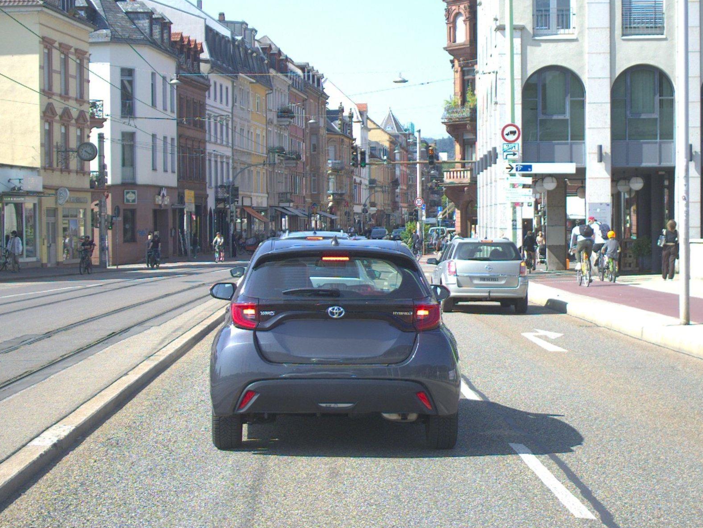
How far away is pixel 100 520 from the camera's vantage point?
326 inches

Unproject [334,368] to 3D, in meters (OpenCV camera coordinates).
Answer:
(-0.12, 0.70, 10.35)

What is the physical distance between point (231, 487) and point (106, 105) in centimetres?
7209

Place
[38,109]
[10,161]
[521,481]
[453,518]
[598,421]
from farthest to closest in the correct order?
[38,109], [10,161], [598,421], [521,481], [453,518]

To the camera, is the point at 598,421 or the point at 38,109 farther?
the point at 38,109

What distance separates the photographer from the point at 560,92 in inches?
1959

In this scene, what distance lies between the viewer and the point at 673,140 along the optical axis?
4932 centimetres

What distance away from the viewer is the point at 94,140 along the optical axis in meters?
77.7

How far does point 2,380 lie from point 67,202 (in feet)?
192

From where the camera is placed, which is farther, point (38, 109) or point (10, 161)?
point (38, 109)

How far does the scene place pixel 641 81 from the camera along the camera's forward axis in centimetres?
4926

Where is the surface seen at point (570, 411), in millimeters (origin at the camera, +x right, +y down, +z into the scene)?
(1918, 1279, 13443)

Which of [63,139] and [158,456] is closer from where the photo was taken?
[158,456]

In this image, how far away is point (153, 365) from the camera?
16.4 meters

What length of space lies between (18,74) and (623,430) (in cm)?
6239

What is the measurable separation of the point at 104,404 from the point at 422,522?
5.07m

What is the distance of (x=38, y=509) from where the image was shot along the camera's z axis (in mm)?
8324

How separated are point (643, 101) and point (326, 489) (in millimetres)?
41811

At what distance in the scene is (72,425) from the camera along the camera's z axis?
1140cm

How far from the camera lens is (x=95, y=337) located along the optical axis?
71.2ft

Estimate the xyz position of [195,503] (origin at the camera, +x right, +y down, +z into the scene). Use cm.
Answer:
(-89, 135, 874)

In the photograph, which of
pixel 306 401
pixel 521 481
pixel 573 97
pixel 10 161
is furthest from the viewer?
pixel 10 161

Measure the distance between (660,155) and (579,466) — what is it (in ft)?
132
